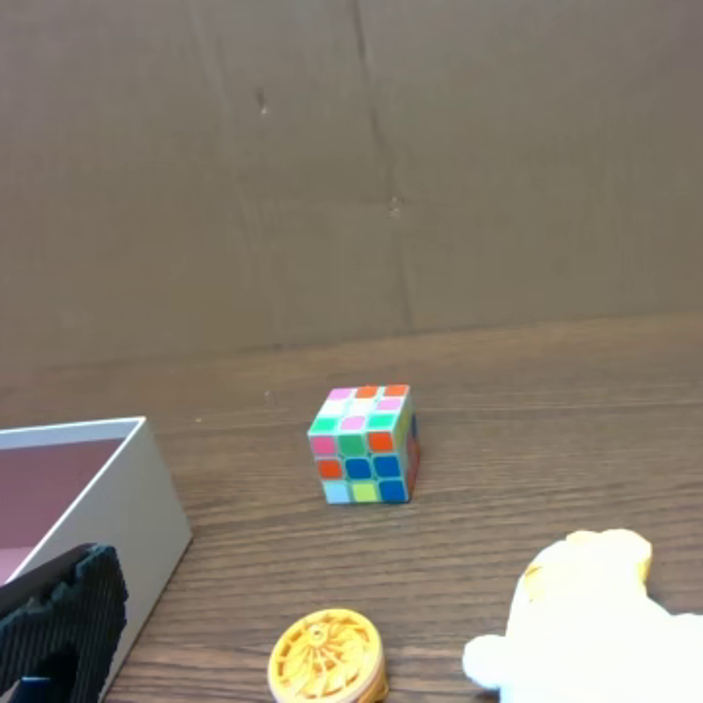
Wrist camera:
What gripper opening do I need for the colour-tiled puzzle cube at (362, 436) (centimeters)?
6.8cm
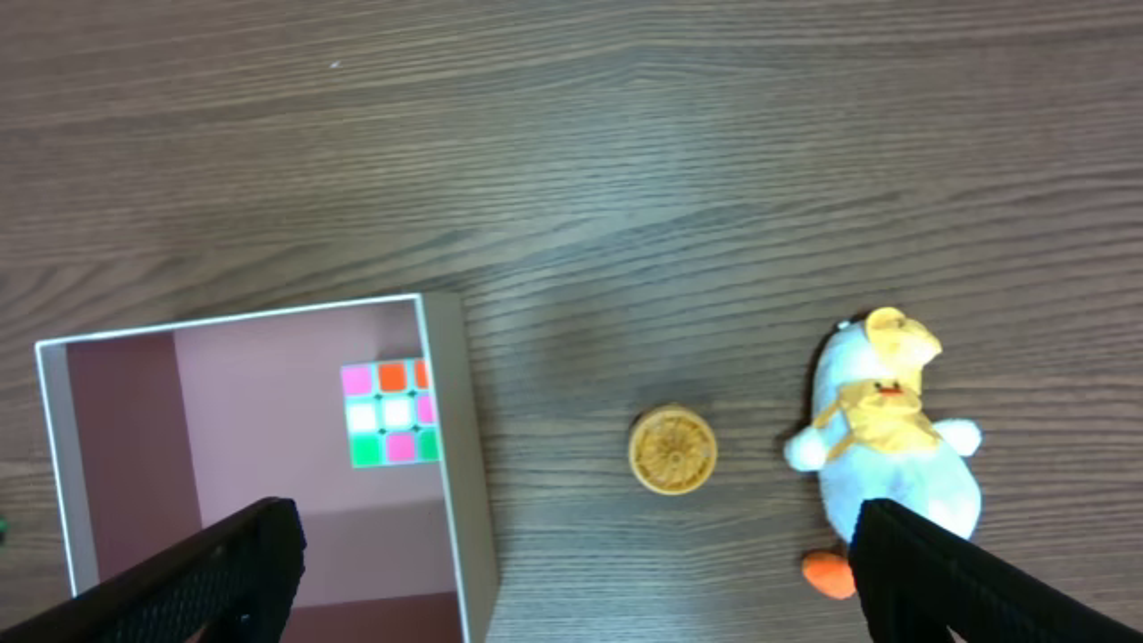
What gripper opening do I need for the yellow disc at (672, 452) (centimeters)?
5.2cm
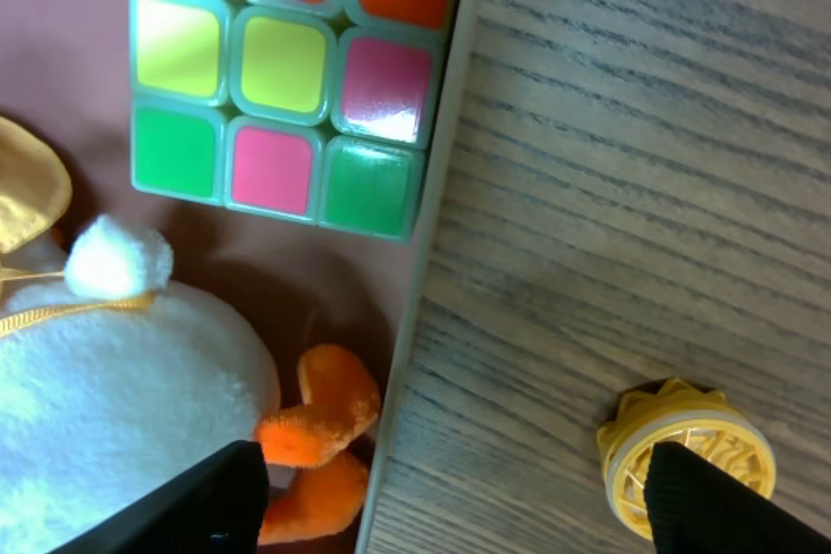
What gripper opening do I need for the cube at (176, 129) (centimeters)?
1.9cm
